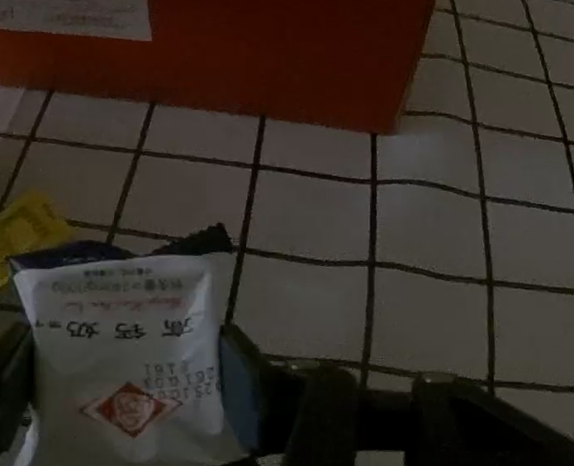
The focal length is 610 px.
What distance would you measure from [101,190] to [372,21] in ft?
0.391

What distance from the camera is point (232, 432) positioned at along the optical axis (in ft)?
0.412

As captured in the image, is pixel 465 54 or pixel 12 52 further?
pixel 465 54

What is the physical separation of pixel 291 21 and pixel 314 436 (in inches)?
6.36

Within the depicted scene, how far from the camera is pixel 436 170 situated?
248 millimetres

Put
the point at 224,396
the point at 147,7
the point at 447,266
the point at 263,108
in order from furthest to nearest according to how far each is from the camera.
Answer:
1. the point at 263,108
2. the point at 447,266
3. the point at 147,7
4. the point at 224,396

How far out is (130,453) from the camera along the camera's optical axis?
12.0 cm

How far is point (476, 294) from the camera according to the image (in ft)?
0.721

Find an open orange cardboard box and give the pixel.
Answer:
[224,29]

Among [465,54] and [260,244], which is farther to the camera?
[465,54]

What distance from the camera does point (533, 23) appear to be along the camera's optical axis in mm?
309

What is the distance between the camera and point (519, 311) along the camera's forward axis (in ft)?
0.712

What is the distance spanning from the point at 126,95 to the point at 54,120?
33 millimetres

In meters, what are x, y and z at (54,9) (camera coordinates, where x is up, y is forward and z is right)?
(0.085, 0.209, -0.085)

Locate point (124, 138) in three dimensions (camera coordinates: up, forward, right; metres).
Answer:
(0.039, 0.243, -0.066)

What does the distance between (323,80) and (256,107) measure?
0.033m

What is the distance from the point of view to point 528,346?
0.689 ft

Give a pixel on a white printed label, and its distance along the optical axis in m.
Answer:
(50, 0), 0.204 m

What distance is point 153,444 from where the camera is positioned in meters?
0.122

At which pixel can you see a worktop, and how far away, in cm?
[513,161], 25.5 cm

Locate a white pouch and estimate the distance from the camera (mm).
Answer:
[129,359], 131 mm
